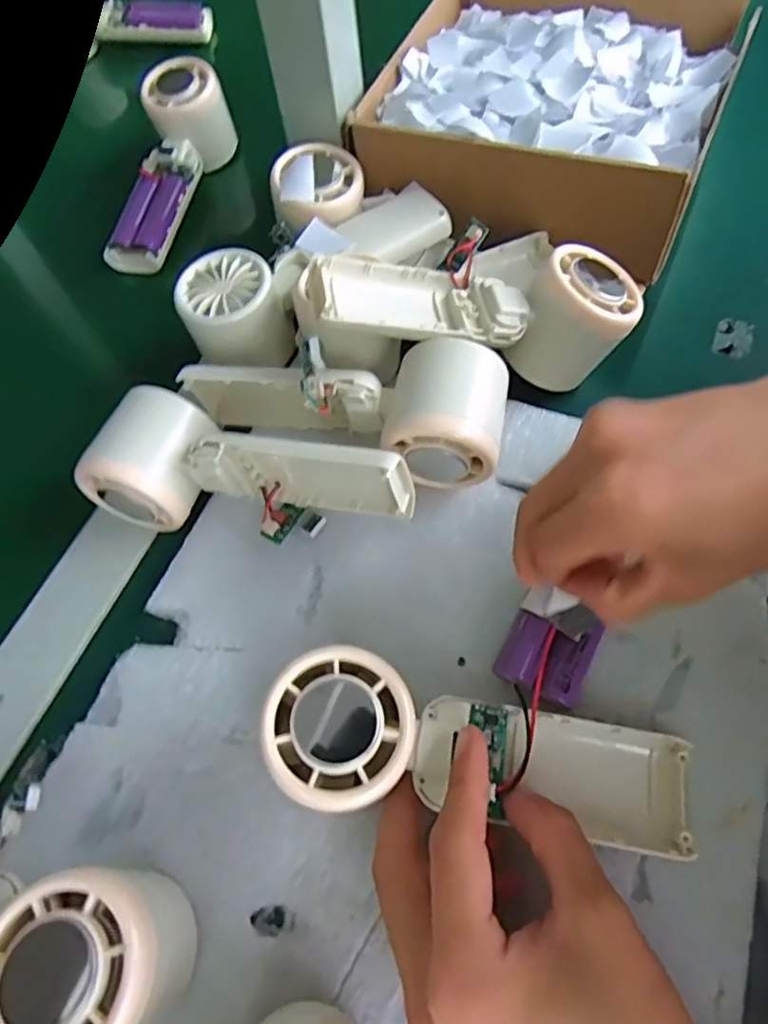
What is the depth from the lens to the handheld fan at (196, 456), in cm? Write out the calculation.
Edge pixels: (99, 430), (408, 518)
Physical size across the line of sight ~ 15.6 cm
Size in pixels = sqrt((408 - 99)**2 + (518 - 430)**2) = 321 px
Focal length ~ 600 px
Depth = focal length * physical size / size in pixels = 600 * 15.6 / 321 = 29.2 cm
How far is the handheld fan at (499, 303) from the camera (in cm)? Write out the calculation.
Edge pixels: (297, 281), (638, 323)
Physical size across the line of sight ~ 17.5 cm
Size in pixels = sqrt((638 - 297)**2 + (323 - 281)**2) = 344 px
Depth = focal length * physical size / size in pixels = 600 * 17.5 / 344 = 30.5 cm
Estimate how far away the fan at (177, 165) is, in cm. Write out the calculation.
Edge pixels: (202, 58), (153, 274)
Physical size across the line of sight ~ 16.4 cm
Size in pixels = sqrt((202 - 153)**2 + (274 - 58)**2) = 221 px
Depth = focal length * physical size / size in pixels = 600 * 16.4 / 221 = 44.5 cm
